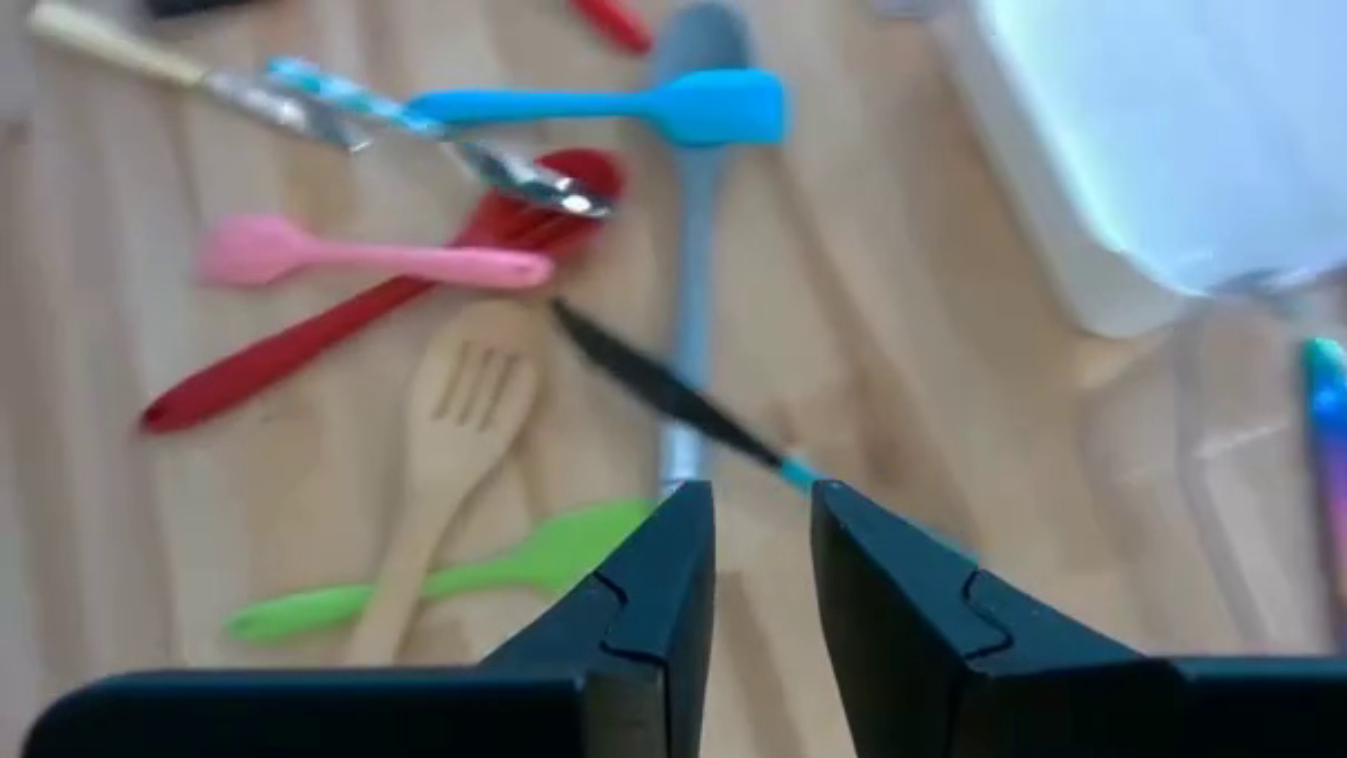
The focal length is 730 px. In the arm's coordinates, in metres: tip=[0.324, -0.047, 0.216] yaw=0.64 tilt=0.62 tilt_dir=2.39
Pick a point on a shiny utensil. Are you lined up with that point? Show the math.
Shiny utensil: at (1334, 434)
Where the gripper would land if lowered vertically: (796, 559)
Gap right in the image ≈ 0.232 m
Gap up in the image ≈ 0.050 m
Image right, in the arm's axes = (cos(yaw), sin(yaw)) = (cos(0.64), sin(0.64)) = (0.802, 0.597)
Image up, in the arm's axes = (-sin(yaw), cos(yaw)) = (-0.597, 0.802)
Move = gap right × image right + gap up × image up = 0.232 × (0.802, 0.597) + 0.050 × (-0.597, 0.802) = (0.156, 0.179) m
Goal = tip + move = (0.324, -0.047) + (0.156, 0.179) = (0.480, 0.132) m
Distance to move = √(0.156² + 0.179²) = 0.237 m
Lined up (within 0.02 m)? 0.237 ≥ 0.02, so no
